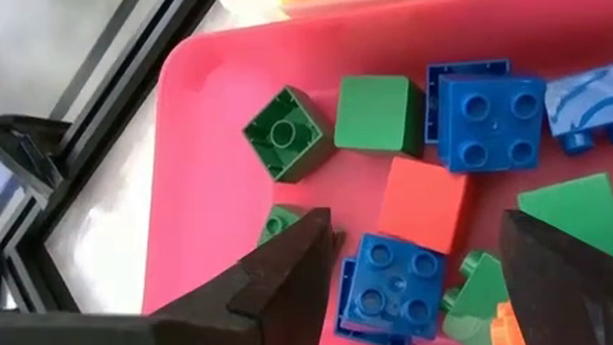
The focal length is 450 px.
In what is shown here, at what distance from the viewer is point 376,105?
17.5 cm

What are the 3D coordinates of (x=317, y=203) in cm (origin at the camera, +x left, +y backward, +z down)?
(-0.6, -21.6, 1.5)

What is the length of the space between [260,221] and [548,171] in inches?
5.21

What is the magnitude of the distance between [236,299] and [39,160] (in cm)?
27.7

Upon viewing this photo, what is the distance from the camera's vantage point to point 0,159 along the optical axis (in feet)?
0.964

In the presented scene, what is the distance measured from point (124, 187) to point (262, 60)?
5.78 inches

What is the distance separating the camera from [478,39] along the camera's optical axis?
0.148 metres

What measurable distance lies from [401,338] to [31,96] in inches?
83.00

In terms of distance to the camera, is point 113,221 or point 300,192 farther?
point 113,221

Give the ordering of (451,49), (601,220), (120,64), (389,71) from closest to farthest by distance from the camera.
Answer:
(601,220) → (451,49) → (389,71) → (120,64)

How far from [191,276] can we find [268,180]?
0.058m

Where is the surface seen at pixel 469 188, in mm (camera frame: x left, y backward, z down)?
(-60, -161, 6)

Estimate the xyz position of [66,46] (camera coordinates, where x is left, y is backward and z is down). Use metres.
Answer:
(0.917, -1.832, -0.487)

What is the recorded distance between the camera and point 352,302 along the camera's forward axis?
157 millimetres

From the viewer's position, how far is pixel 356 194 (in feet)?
0.677

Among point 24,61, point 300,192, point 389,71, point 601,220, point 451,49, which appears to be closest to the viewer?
point 601,220

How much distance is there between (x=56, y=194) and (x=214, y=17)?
0.143 meters

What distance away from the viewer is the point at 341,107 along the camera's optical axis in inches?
7.22

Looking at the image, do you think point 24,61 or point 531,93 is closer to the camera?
point 531,93

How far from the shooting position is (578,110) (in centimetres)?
13.7

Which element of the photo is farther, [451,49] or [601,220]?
[451,49]

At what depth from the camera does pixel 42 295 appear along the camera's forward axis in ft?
0.971

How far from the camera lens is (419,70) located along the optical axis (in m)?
0.176
